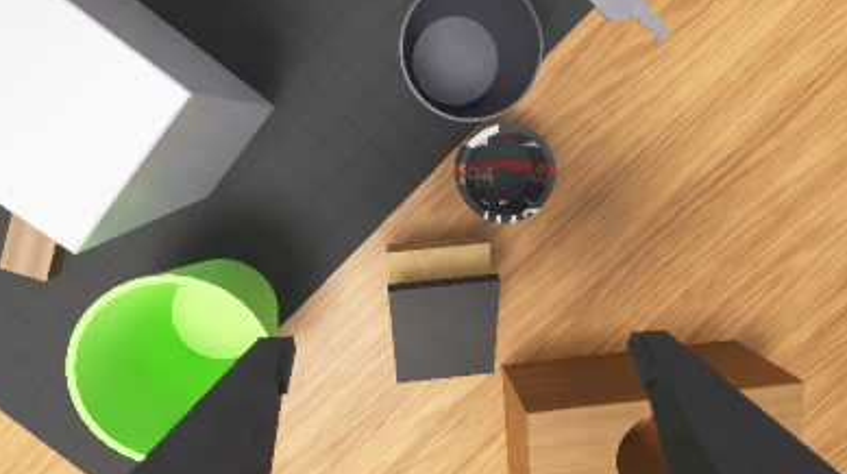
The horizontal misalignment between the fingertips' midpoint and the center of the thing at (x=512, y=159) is 2.1in.
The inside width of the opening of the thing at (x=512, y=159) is 1.6in.
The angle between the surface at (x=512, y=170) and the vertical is 90°.
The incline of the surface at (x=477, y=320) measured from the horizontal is 27°.
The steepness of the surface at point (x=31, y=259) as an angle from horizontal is 0°.
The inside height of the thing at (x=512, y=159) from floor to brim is 1.0in.
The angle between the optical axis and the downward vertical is 13°.
